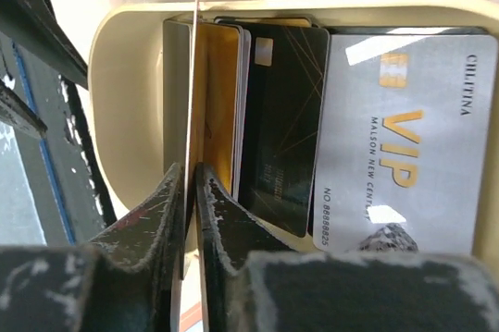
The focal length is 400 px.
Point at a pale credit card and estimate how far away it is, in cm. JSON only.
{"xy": [410, 82], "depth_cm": 12.6}
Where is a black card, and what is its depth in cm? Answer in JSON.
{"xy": [287, 64], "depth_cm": 15.4}
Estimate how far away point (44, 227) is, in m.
0.381
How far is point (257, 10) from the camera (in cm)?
13.1
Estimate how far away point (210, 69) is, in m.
0.166
